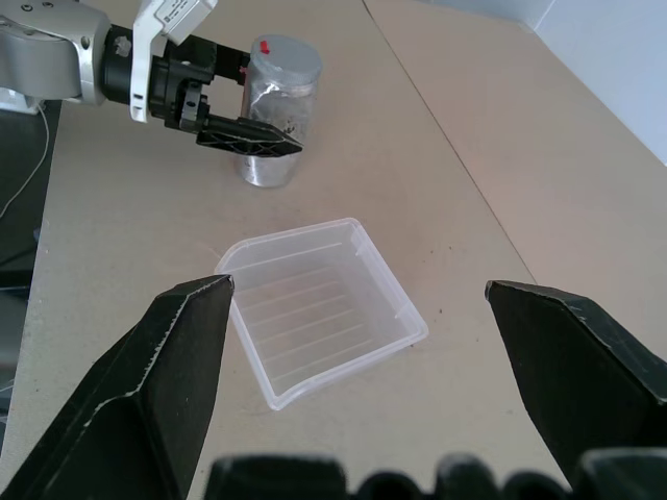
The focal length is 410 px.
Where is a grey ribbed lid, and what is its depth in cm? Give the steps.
Location: (286, 59)
Endpoints: (251, 49), (320, 72)
Apparent size = √((320 − 251)² + (72 − 49)²) = 73 px
Real size ≈ 5.1 cm
Depth = focal length × real size ÷ apparent size = 410 × 5.1 ÷ 73 = 28.6 cm
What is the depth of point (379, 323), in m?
0.332
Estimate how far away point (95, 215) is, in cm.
31.3
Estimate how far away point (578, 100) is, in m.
0.709
